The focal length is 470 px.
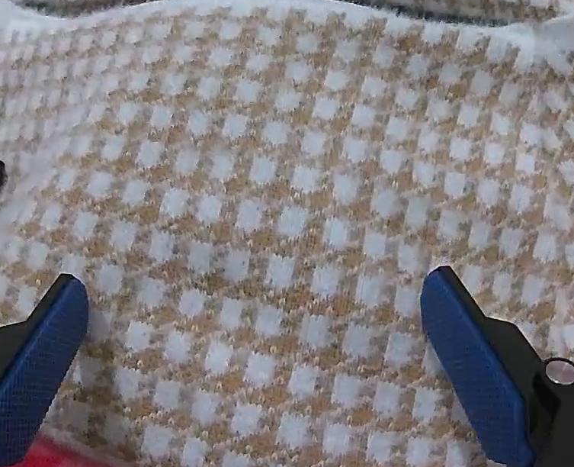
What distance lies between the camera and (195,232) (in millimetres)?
129

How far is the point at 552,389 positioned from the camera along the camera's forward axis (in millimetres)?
72

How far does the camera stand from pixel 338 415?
11.5cm

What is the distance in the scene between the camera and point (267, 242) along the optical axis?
0.419 ft

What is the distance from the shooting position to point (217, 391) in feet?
0.381

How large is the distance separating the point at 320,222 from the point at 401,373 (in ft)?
0.155

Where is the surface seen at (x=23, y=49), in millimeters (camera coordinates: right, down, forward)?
(-121, -81, 178)

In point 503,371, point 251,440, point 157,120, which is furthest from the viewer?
point 157,120

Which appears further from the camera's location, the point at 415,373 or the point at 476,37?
the point at 476,37

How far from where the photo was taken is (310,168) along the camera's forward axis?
135 millimetres

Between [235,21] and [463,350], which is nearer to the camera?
[463,350]

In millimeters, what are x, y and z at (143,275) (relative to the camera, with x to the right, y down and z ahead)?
(-39, 12, 125)

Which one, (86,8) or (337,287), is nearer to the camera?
(337,287)

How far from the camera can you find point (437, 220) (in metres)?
0.135

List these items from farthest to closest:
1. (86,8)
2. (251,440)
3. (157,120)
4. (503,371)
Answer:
1. (86,8)
2. (157,120)
3. (251,440)
4. (503,371)

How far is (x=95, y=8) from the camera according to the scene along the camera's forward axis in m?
0.198

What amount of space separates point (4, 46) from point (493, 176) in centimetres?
21.9

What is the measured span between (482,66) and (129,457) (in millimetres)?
162

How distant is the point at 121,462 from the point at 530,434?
99mm

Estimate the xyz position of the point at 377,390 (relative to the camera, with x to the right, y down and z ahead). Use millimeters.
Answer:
(24, 42, 118)

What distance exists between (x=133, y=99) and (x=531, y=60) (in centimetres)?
13.8

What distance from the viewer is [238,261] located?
0.415ft

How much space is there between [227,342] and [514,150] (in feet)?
0.344
